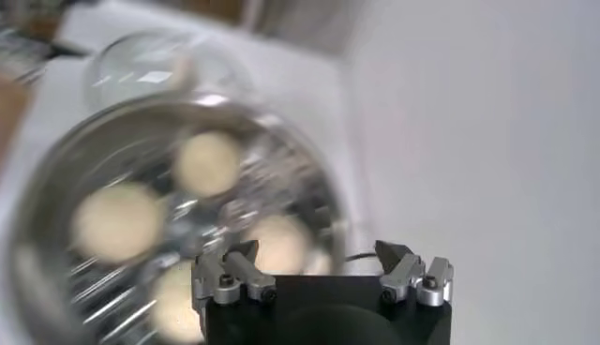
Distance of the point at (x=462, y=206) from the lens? About 16.7 inches.
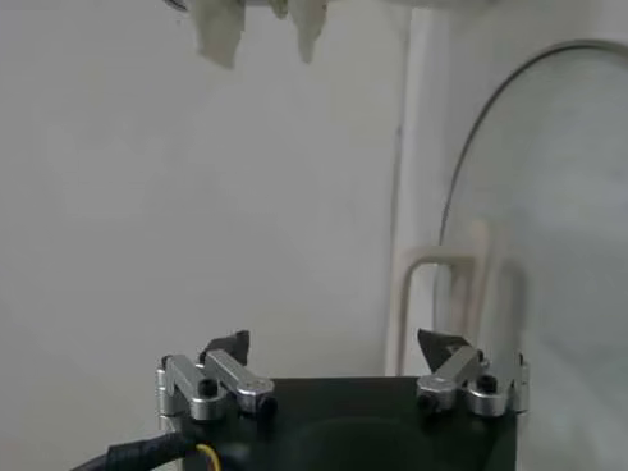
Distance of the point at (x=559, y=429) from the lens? About 7.6 inches.
